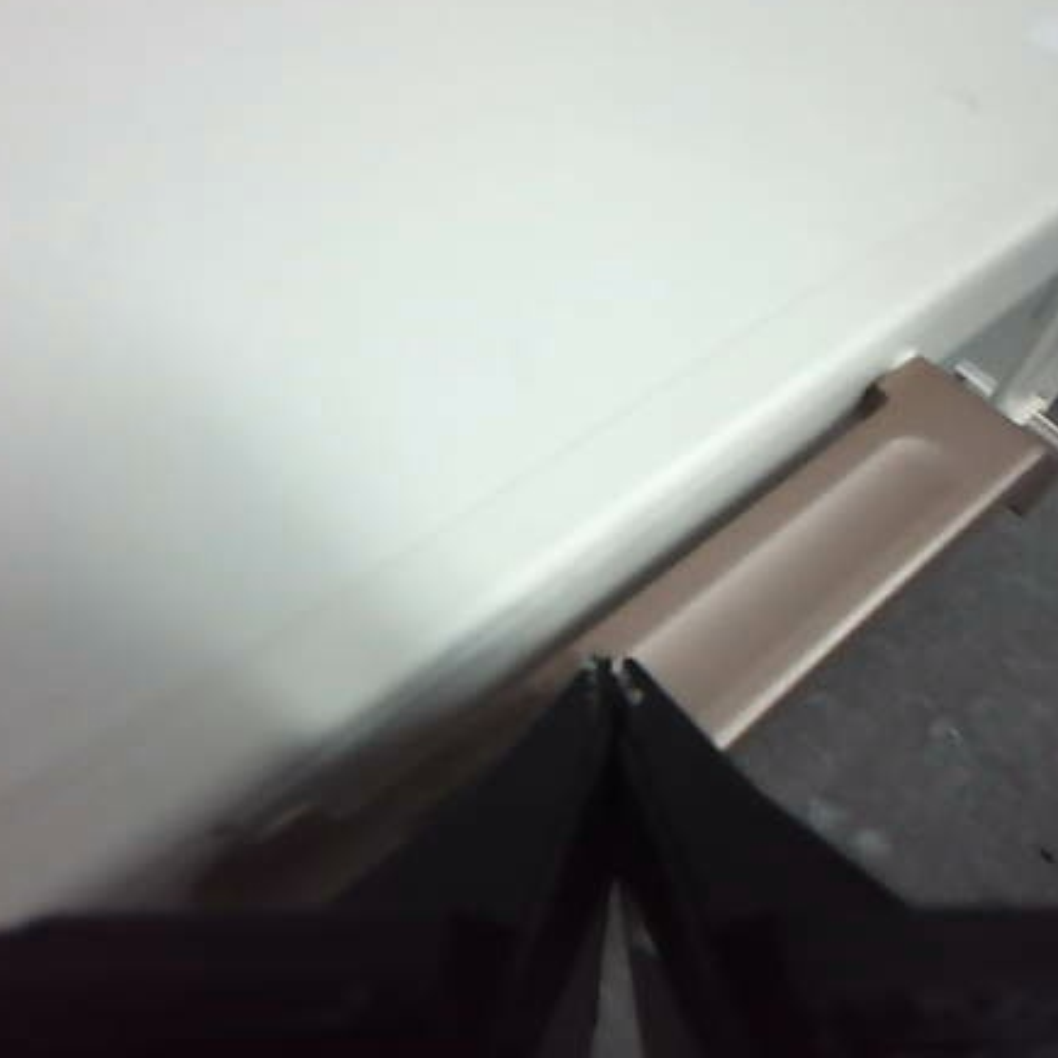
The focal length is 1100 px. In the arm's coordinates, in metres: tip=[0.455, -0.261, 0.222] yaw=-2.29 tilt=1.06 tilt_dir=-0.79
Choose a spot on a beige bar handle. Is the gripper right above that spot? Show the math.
Beige bar handle: pixel (837, 550)
Spot straight below the gripper: (620, 741)
Offset right in the picture ~ 0.032 m
Offset up in the picture ~ 0.036 m
Picture right, in the arm's axes = (cos(yaw), sin(yaw)) = (cos(-2.29), sin(-2.29)) = (-0.659, -0.752)
Picture up, in the arm's axes = (-sin(yaw), cos(yaw)) = (0.752, -0.659)
Move = offset right * picture right + offset up * picture up = 0.032 * (-0.659, -0.752) + 0.036 * (0.752, -0.659) = (0.006, -0.048) m
Goal = tip + move = (0.455, -0.261) + (0.006, -0.048) = (0.461, -0.309) m
Distance to move = sqrt(0.006**2 + (-0.048)**2) = 0.048 m
Lined up (within 0.02 m)? 0.048 >= 0.02, so no
